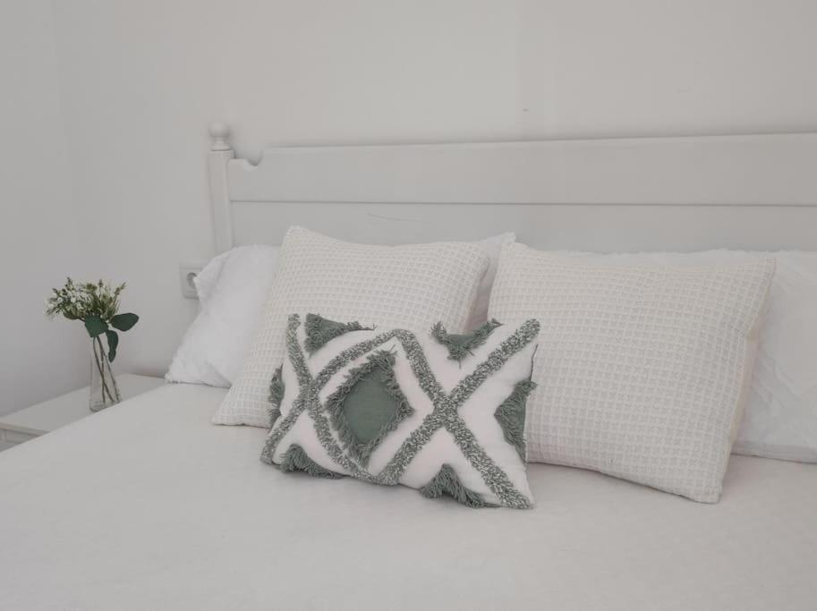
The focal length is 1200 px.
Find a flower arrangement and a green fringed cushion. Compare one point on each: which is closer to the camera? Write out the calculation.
Flower arrangement: pixel (97, 326), depth ≈ 280.0 cm
Green fringed cushion: pixel (406, 408), depth ≈ 213.9 cm
Depths: 213.9 < 280.0
Closer to the camera: green fringed cushion
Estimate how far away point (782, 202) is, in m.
2.449
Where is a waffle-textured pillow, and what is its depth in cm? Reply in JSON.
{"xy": [637, 362], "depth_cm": 217.7}
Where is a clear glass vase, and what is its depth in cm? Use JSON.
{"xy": [101, 379], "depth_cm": 287.7}
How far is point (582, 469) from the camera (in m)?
2.237
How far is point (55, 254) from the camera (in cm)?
331.0
